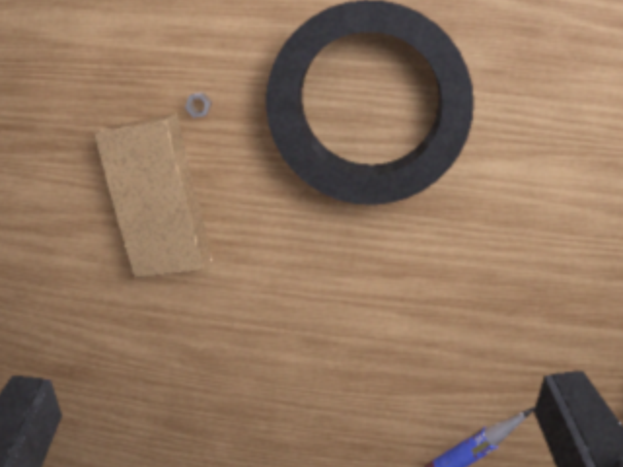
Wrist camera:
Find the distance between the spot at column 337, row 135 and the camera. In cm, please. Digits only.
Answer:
34.6
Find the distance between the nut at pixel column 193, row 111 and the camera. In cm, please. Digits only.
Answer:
34.4
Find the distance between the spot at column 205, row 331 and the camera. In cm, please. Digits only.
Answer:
40.3
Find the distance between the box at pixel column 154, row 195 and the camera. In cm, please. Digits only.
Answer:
35.0
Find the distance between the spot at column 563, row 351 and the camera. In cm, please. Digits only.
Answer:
38.1
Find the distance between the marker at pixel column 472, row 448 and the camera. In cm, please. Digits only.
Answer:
39.7
